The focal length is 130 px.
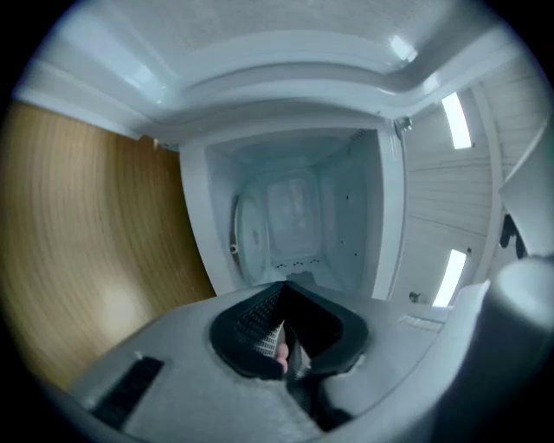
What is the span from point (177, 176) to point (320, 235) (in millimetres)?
376

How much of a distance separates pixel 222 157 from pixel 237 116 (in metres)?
0.072

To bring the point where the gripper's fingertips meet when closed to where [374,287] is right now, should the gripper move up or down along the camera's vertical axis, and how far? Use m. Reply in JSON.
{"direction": "down", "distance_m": 0.033}

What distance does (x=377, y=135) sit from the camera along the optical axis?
9.9 centimetres

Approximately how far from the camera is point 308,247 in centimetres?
40.2

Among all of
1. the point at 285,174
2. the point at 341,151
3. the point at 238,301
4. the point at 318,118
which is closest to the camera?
the point at 238,301

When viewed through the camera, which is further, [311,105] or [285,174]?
[285,174]

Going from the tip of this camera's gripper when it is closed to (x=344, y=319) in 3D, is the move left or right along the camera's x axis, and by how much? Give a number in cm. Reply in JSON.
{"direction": "right", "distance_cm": 2.6}

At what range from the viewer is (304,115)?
8.9cm

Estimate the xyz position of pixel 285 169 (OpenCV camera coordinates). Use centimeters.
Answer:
(1.9, -14.3, 34.3)

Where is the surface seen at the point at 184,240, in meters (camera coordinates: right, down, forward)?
(-0.104, 0.022, 0.126)

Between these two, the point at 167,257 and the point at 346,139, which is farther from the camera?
the point at 346,139

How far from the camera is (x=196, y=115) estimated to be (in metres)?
0.068

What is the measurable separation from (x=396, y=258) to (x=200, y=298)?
245 mm

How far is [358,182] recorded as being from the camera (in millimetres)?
165

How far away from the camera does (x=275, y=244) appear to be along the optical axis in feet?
1.331

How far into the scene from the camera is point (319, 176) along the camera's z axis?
33.4 cm

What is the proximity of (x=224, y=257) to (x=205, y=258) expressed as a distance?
0.021m

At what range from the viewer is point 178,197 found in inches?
4.85

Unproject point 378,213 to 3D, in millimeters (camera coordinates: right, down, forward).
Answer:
(113, -9, 126)

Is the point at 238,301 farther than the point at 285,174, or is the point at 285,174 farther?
the point at 285,174

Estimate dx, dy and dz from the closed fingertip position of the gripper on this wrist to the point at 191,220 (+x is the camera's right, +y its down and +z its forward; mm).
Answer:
(-94, -54, 6)

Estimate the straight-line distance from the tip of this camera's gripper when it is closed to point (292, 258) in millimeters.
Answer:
309

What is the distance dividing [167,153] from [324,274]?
0.399 m

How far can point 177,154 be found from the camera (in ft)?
0.389

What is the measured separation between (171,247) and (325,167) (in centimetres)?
31.9

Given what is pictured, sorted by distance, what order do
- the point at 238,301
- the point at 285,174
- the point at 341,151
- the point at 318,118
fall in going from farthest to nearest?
the point at 285,174 → the point at 341,151 → the point at 318,118 → the point at 238,301
